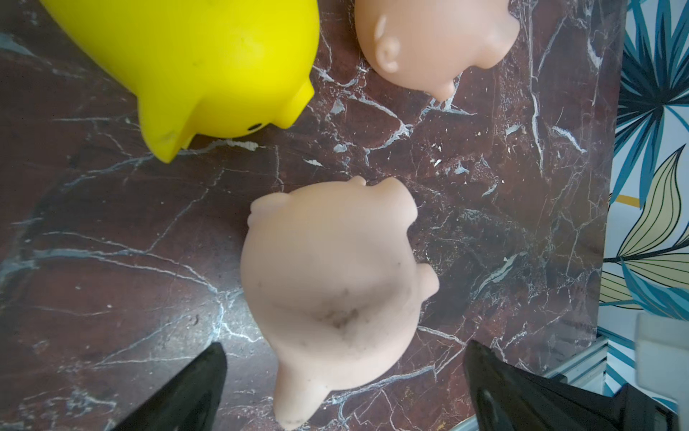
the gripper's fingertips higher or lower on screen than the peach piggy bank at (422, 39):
Lower.
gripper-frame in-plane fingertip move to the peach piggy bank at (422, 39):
Right: 0.049 m; up: 0.111 m.
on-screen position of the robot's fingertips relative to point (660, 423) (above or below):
Above.
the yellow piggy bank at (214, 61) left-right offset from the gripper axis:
Left: 0.048 m.
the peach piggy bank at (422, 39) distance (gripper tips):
0.170 m.
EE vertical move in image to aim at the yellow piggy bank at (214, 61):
Up.
